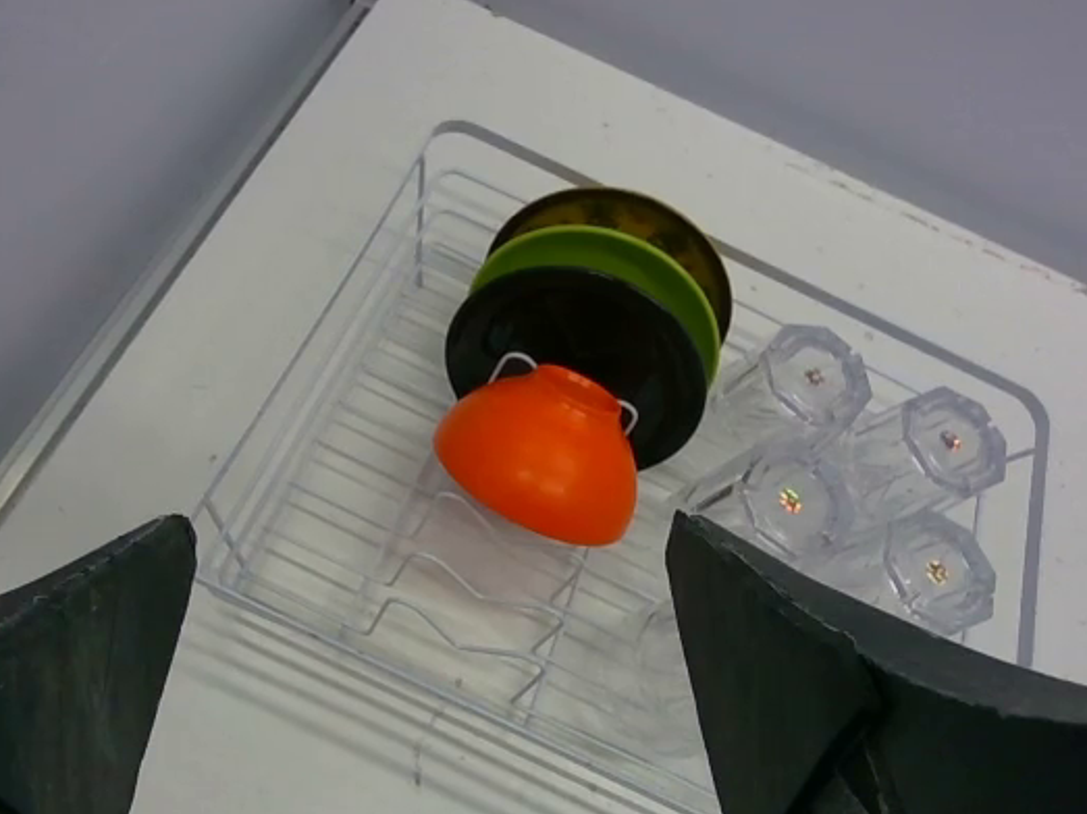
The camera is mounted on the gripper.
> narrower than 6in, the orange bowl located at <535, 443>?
yes
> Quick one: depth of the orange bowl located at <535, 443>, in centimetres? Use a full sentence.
In camera coordinates, the orange bowl located at <535, 443> has a depth of 37.9cm.
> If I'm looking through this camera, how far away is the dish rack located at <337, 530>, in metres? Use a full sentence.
Along the camera's viewing axis, the dish rack located at <337, 530> is 0.474m out.
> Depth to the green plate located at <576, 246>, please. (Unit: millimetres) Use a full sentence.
The green plate located at <576, 246> lies at roughly 428mm from the camera.
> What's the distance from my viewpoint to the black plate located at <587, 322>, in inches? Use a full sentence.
The z-distance from the camera to the black plate located at <587, 322> is 16.9in.
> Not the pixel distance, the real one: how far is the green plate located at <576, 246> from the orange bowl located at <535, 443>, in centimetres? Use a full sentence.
The green plate located at <576, 246> and the orange bowl located at <535, 443> sit about 11.8cm from each other.
